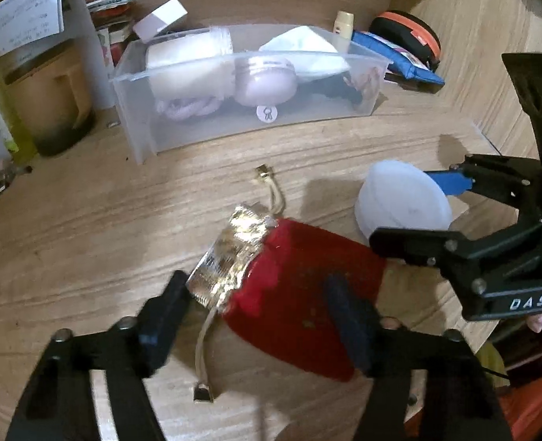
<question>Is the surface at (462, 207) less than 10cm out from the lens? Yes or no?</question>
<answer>No</answer>
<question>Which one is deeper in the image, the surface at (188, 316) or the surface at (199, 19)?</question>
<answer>The surface at (199, 19)</answer>
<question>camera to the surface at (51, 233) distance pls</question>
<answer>Around 12.9cm</answer>
